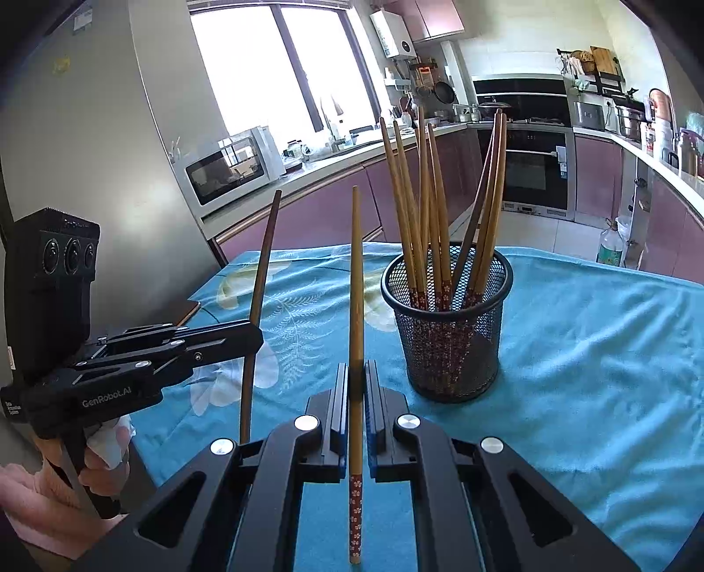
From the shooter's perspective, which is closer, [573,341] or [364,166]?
[573,341]

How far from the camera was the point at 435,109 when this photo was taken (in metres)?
2.083

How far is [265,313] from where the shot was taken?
37.9 centimetres

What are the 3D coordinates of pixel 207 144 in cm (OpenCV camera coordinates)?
(-73.9, -80.7, 104.3)

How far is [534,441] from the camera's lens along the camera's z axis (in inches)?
5.66

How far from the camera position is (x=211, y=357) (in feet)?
0.418

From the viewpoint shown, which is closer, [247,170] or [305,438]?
[305,438]

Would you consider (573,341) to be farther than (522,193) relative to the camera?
No

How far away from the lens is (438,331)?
0.154m

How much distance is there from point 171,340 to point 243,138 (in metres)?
0.998

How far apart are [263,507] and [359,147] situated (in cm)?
172.8

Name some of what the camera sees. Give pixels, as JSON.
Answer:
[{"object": "chopstick-filled mesh holder", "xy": [449, 335]}]

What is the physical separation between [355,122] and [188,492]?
242.7cm

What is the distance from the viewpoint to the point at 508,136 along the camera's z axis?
61.26 inches

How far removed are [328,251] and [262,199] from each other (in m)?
0.513

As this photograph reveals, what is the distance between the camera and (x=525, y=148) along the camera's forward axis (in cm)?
152.8

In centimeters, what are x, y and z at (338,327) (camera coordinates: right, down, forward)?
(-1.8, 2.6, 31.3)

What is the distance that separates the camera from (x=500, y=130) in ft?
0.489
